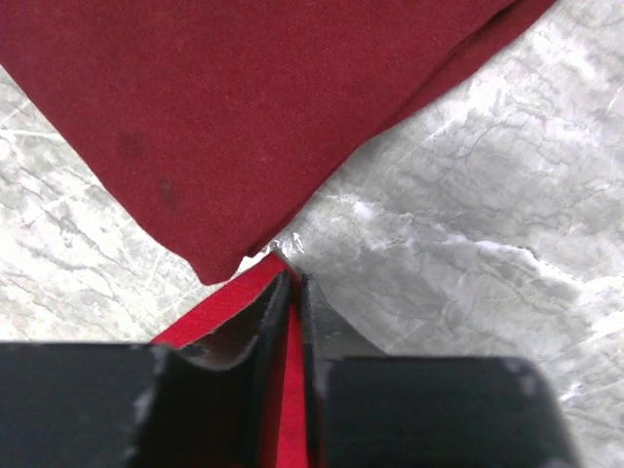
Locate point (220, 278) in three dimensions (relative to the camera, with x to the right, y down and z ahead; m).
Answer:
(-0.030, 0.014, 0.126)

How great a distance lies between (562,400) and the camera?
0.146 m

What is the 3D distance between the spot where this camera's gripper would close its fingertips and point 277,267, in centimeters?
1.0

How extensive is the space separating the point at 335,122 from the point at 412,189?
47 millimetres

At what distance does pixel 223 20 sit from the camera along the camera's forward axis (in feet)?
0.361

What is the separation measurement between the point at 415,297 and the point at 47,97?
14.7 centimetres

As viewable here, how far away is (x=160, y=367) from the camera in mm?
34

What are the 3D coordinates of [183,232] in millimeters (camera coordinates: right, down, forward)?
(-39, -1, 118)

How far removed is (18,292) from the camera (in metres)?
0.180

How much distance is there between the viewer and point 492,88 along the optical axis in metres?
0.130

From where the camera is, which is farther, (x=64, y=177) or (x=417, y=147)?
(x=64, y=177)

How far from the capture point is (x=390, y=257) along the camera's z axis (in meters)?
0.147

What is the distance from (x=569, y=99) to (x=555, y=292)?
0.221ft

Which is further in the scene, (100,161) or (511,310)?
(511,310)

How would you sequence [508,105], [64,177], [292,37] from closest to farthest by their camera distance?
[292,37] → [508,105] → [64,177]

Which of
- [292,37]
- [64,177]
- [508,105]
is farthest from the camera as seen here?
[64,177]

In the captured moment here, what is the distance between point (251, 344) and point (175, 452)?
1.62 inches

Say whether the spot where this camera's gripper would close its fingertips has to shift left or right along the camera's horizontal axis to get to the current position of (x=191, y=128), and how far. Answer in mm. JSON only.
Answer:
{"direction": "left", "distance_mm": 29}

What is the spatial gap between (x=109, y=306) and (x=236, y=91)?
12.0cm

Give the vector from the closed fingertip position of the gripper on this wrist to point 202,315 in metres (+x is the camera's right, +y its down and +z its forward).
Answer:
(-0.040, 0.016, 0.013)

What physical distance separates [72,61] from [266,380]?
11.1cm

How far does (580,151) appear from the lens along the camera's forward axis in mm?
129

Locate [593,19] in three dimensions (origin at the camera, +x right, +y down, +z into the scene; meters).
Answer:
(0.090, -0.069, 0.121)

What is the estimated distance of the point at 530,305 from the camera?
0.464 feet

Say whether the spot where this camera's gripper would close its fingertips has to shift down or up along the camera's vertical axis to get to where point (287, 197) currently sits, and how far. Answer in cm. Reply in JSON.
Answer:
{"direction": "up", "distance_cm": 2.9}

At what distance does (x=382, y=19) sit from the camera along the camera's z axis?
108 millimetres

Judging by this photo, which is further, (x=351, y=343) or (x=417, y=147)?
(x=417, y=147)
